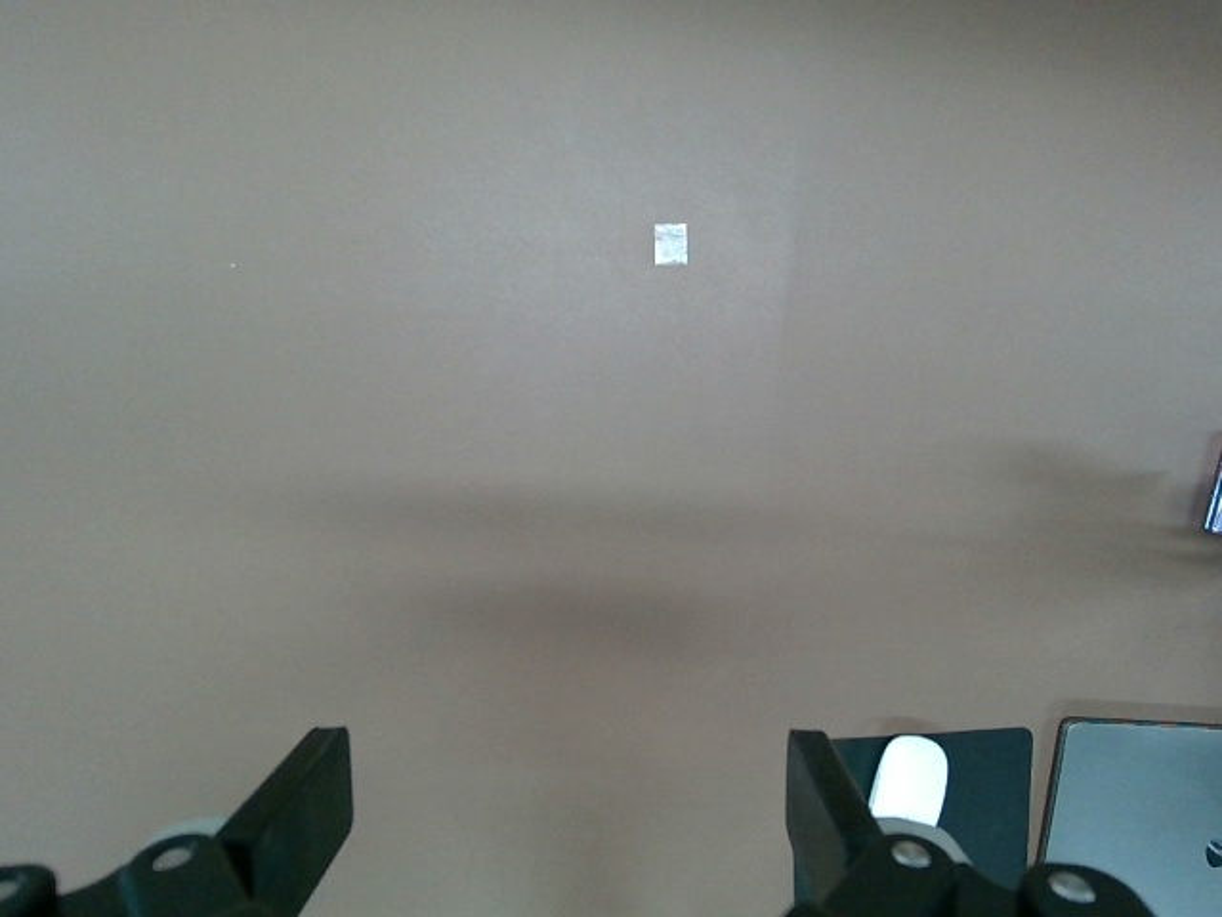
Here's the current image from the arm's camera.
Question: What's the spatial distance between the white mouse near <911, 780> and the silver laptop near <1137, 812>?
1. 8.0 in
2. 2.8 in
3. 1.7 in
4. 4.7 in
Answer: 1

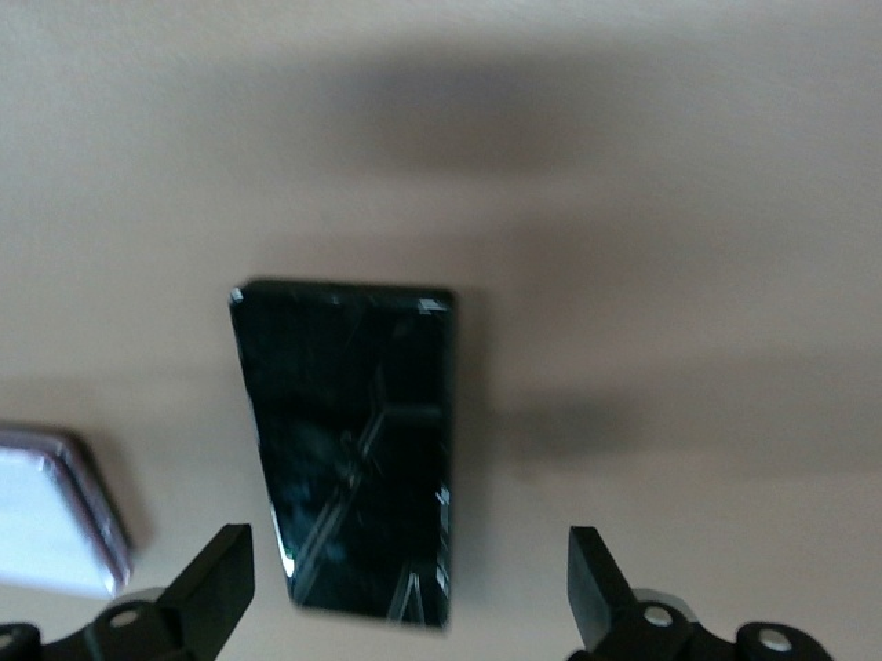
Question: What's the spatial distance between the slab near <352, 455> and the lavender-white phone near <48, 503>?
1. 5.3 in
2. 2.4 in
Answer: 1

